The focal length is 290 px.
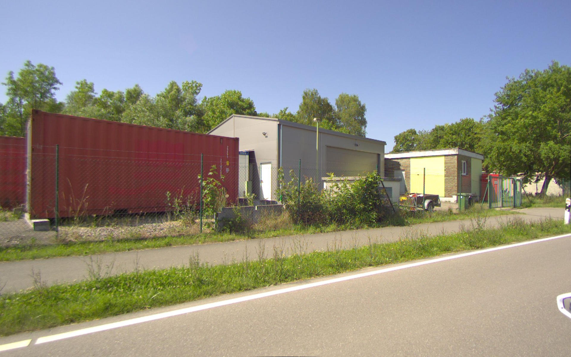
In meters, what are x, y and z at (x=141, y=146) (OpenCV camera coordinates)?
(-4.45, -1.00, 8.88)

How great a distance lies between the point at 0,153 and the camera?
10.4 m

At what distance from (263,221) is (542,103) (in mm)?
31521

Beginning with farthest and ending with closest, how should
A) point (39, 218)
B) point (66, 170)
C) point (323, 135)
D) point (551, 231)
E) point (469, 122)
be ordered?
point (469, 122)
point (323, 135)
point (551, 231)
point (66, 170)
point (39, 218)

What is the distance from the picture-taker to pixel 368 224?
994 centimetres

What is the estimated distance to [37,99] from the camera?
1536 inches

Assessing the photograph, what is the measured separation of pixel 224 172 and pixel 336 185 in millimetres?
4142

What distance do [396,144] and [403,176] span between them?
173 ft

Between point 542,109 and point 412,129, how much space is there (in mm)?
46218

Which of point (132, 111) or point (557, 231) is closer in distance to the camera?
point (557, 231)

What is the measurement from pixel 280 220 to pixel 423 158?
60.4 feet

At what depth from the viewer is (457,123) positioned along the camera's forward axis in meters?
59.9

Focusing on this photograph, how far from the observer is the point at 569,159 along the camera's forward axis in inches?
1259

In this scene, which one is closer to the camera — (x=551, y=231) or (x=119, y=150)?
(x=119, y=150)

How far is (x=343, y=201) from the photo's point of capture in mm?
10208

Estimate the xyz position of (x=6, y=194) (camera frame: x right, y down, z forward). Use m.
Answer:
(-10.05, 0.46, 10.47)

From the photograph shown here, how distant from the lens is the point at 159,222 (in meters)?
8.12

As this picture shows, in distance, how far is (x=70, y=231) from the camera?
681cm

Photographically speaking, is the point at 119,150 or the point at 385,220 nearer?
the point at 119,150

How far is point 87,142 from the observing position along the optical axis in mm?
7939

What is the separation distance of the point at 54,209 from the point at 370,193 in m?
9.33

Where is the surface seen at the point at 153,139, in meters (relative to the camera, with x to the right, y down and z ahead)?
(-4.19, -1.24, 9.11)

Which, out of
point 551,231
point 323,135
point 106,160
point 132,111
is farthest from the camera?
point 132,111
